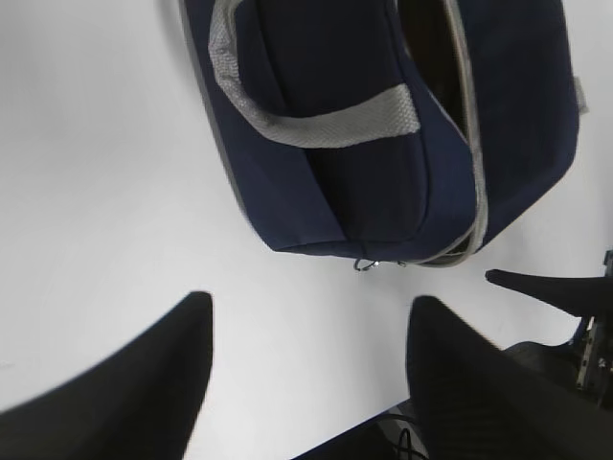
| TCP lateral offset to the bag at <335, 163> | Right 1.1 cm |
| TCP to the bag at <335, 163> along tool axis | 11.6 cm |
